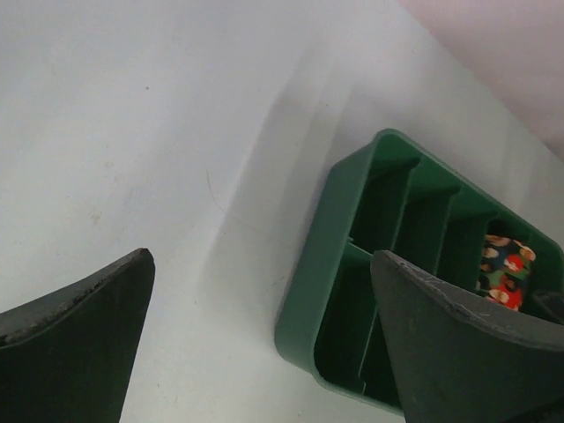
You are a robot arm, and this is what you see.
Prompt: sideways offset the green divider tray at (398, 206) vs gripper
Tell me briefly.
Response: Best guess: 135 mm right.

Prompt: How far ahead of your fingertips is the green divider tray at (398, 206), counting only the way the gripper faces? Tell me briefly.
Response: 160 mm in the pointing direction.

